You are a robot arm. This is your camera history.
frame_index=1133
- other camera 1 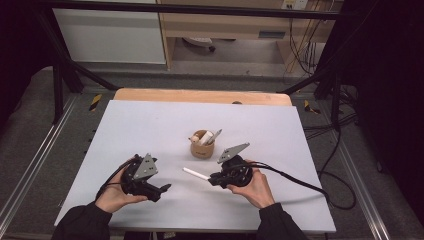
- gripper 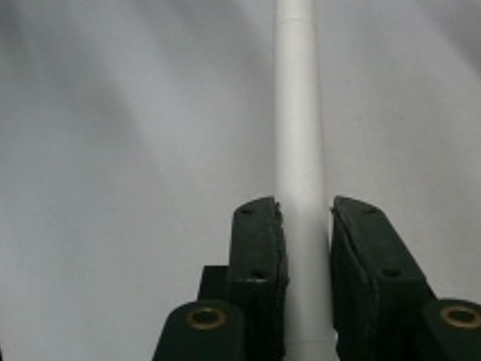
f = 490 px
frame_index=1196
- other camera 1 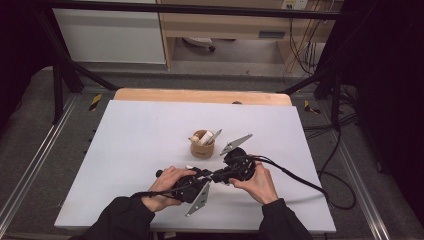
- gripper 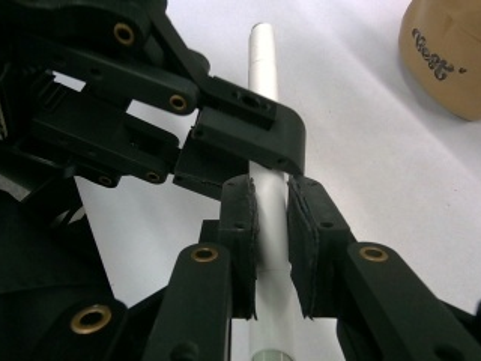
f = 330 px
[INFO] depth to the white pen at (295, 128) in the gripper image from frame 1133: 10.8 cm
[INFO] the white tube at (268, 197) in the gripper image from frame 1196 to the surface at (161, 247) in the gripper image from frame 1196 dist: 13.6 cm
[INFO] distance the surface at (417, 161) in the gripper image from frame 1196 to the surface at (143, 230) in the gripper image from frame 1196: 17.5 cm
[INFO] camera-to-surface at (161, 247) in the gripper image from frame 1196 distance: 21.2 cm
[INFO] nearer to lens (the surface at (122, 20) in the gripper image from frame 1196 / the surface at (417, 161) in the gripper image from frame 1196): the surface at (122, 20) in the gripper image from frame 1196
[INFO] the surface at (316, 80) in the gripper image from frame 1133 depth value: 12.2 cm
